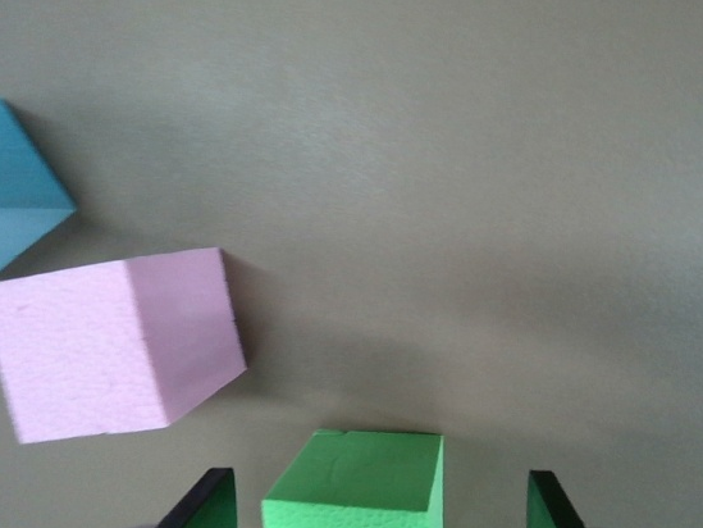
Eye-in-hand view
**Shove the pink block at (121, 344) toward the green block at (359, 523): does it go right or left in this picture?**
Right

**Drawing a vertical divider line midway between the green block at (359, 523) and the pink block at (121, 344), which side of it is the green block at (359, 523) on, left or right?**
Right

